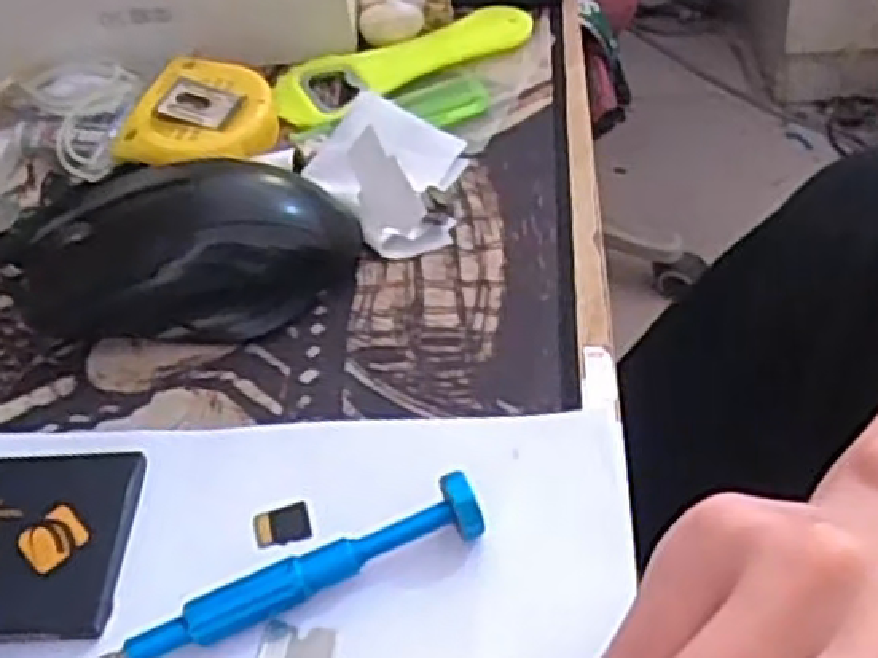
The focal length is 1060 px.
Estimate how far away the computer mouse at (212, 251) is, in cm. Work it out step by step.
Edge pixels: (25, 253), (362, 251)
Actual span ≈ 11.1 cm
Span in pixels = √((362 − 25)² + (253 − 251)²) = 337 px
Depth = focal length × actual span / span in pixels = 1060 × 11.1 / 337 = 34.9 cm
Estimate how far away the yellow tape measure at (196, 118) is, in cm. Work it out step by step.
Edge pixels: (113, 144), (280, 131)
Actual span ≈ 6.3 cm
Span in pixels = √((280 − 113)² + (144 − 131)²) = 168 px
Depth = focal length × actual span / span in pixels = 1060 × 6.3 / 168 = 39.8 cm
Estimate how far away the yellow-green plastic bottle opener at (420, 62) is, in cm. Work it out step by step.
Edge pixels: (275, 106), (533, 19)
Actual span ≈ 11.1 cm
Span in pixels = √((533 − 275)² + (106 − 19)²) = 272 px
Depth = focal length × actual span / span in pixels = 1060 × 11.1 / 272 = 43.3 cm
